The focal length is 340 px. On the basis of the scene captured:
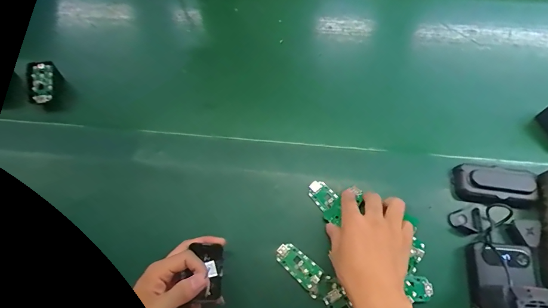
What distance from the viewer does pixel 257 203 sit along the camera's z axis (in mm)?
485

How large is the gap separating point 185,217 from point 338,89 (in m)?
0.744

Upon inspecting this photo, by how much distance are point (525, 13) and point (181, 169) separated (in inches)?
31.02

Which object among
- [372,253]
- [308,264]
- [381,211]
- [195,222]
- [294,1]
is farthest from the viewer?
[294,1]

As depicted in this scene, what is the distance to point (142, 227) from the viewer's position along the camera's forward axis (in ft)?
1.729

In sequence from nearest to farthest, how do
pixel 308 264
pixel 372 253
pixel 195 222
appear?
pixel 372 253, pixel 308 264, pixel 195 222

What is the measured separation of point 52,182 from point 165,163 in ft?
0.563

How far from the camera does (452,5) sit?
75.4cm

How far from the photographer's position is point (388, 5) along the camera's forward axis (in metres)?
0.775

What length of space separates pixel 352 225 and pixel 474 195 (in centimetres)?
19.8

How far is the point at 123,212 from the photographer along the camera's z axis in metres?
0.534

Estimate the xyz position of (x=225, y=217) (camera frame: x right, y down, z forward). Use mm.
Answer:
(-73, 95, 501)

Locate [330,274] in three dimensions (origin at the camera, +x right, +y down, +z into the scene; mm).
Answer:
(73, 157, 437)

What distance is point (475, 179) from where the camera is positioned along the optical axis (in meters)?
0.460

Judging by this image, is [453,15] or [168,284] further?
[453,15]

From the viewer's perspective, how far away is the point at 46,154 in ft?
1.729

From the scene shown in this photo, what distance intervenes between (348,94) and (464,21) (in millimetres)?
393

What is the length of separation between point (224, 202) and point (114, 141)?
0.681ft

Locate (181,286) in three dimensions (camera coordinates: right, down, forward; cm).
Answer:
(-10.1, 14.4, 36.5)

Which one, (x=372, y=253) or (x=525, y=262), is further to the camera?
(x=525, y=262)

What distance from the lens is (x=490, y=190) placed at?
45.7 centimetres

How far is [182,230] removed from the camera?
523 millimetres

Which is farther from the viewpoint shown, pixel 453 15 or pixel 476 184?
pixel 453 15
